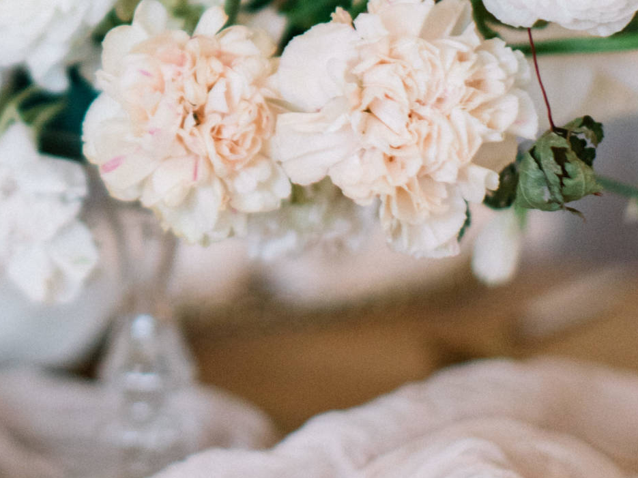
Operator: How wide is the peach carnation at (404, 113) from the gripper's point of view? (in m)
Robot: 0.053 metres
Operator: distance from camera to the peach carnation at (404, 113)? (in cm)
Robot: 55.3 centimetres
